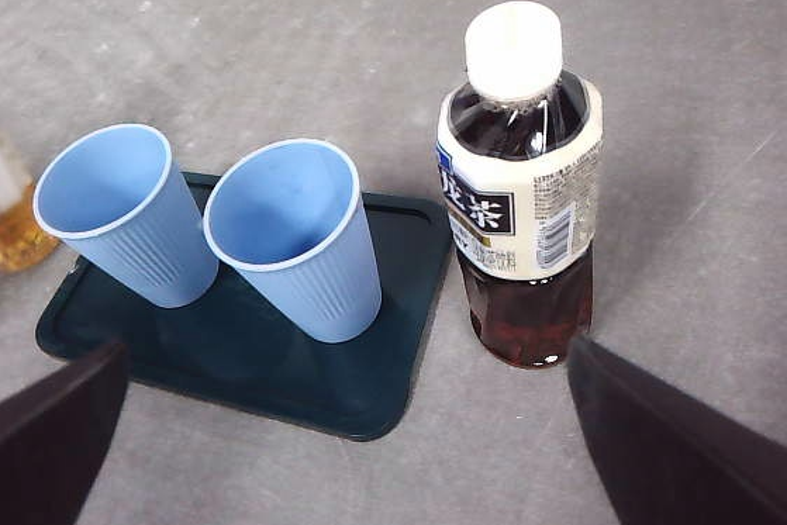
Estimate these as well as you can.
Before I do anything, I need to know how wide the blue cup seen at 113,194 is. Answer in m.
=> Close to 0.077 meters.
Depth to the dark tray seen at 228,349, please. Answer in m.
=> Around 0.399 meters.
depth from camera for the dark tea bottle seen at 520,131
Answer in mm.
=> That's 219 millimeters.
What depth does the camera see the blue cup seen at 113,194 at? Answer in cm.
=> Roughly 40.9 centimeters from the viewpoint.
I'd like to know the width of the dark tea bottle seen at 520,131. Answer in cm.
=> roughly 5.7 centimeters
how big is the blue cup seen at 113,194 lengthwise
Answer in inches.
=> About 4.6 inches, I think.
